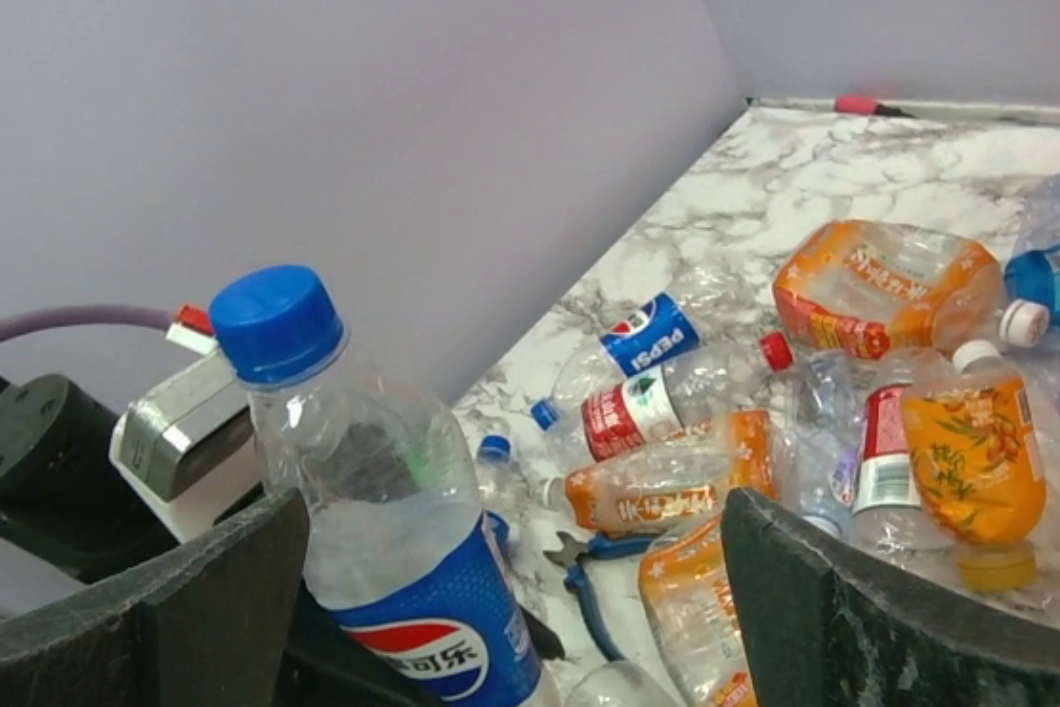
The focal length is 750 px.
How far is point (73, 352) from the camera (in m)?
0.697
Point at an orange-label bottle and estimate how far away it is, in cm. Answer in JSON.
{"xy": [969, 430], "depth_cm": 39.6}
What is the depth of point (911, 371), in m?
0.500
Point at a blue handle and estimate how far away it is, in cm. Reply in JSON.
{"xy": [579, 583], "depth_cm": 60.0}
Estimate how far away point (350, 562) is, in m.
0.216
